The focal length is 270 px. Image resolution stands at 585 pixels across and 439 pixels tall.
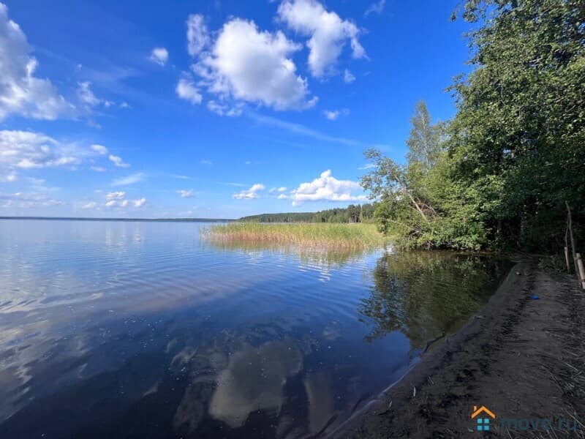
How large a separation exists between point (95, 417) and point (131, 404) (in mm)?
343

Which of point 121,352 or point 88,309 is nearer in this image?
point 121,352

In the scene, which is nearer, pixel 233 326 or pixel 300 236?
pixel 233 326

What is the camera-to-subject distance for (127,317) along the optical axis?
19.7 feet

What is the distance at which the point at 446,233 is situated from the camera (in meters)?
17.8

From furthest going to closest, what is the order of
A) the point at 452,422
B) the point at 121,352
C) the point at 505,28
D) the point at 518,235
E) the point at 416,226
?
the point at 416,226 > the point at 518,235 > the point at 505,28 > the point at 121,352 > the point at 452,422

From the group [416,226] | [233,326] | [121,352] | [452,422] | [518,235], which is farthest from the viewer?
[416,226]

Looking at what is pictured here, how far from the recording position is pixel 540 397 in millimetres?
2750

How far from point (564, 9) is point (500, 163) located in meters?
7.29

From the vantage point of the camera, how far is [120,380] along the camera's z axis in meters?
3.71

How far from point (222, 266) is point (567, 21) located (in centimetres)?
1392

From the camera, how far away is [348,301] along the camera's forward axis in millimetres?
7434

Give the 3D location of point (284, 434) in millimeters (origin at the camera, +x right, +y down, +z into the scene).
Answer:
(-77, 2171, 2771)

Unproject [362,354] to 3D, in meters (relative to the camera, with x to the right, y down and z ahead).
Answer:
(1.14, 2.21, 4.50)

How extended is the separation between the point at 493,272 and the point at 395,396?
11.3m

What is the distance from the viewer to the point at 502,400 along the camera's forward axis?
276 centimetres

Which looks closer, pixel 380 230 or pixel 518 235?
pixel 518 235

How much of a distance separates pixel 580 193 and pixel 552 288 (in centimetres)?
492

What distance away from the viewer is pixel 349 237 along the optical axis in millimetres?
22234

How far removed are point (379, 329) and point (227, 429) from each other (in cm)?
366

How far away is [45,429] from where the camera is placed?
2848 mm

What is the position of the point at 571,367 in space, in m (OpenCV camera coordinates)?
(3.34, 1.78, 3.30)

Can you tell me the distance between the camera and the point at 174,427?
2869mm
